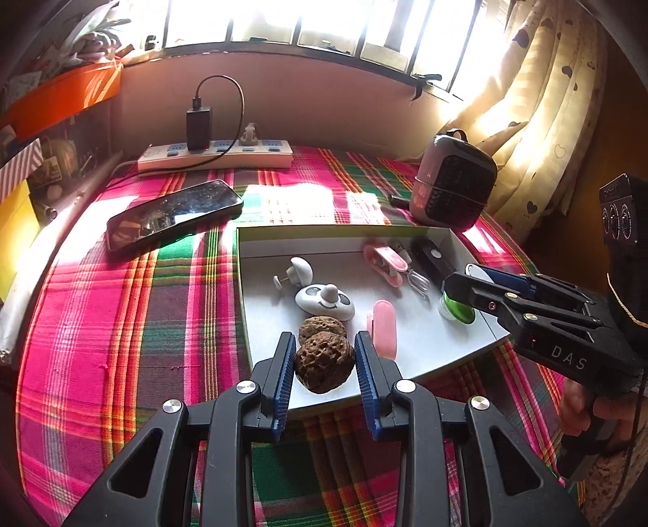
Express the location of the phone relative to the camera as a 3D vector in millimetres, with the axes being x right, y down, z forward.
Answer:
(-165, -60, 222)
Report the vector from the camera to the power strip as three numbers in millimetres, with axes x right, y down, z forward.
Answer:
(-85, -187, 348)
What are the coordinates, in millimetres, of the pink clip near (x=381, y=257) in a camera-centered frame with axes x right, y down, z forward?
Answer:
(55, -18, 236)
